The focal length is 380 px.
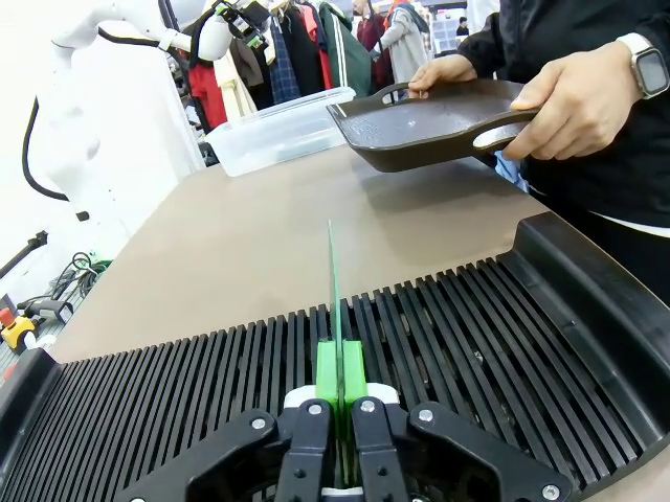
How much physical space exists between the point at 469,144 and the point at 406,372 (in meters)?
0.218

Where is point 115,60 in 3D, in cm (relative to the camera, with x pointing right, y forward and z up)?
(-113.3, 152.3, 102.9)

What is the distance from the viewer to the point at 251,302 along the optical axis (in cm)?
33.3

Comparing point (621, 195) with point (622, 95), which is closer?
point (622, 95)

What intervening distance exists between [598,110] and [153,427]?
0.399m

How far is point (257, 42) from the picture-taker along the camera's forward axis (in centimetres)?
68.3

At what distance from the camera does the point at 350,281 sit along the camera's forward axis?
0.324 metres

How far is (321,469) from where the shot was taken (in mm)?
81

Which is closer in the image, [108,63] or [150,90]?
[108,63]

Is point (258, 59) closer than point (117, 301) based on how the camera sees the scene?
No

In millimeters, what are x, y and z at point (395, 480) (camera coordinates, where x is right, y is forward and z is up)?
(13, 75, -50)

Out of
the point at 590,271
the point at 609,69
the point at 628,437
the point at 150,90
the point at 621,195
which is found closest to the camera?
the point at 628,437

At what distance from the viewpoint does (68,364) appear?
0.281 m

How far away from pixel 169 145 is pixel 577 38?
2007 mm

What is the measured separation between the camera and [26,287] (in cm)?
97.3

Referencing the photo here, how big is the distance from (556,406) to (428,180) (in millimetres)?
376

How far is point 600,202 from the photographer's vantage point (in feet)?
1.180

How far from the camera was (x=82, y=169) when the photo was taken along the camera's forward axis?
2.580 feet

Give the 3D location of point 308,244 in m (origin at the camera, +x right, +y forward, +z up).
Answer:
(-0.030, 0.408, 0.017)

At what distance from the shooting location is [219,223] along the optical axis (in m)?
0.554

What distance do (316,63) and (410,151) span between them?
5.352 feet

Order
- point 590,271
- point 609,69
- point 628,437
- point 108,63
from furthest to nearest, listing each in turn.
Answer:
point 108,63, point 609,69, point 590,271, point 628,437

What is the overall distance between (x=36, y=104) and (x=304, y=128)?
74.5 centimetres
